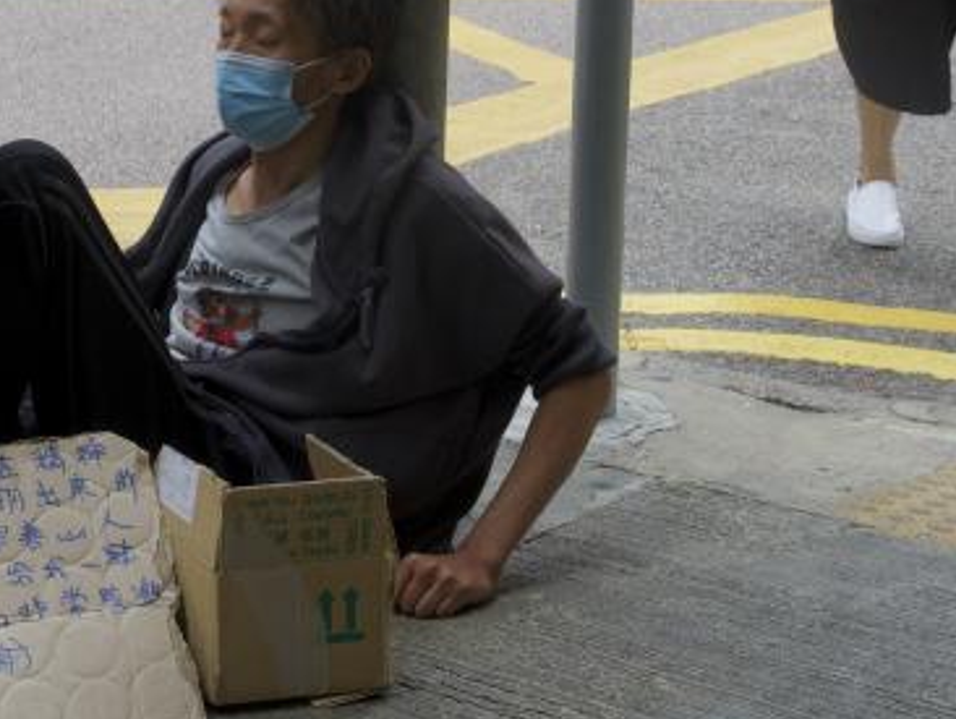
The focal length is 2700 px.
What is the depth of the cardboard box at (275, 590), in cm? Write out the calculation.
Endpoints: (309, 441), (309, 703)
Real size ~ 30.1 cm
Apparent size = 703 - 441 = 262 px
Distance = focal length * real size / apparent size = 2700 * 30.1 / 262 = 310.2 cm
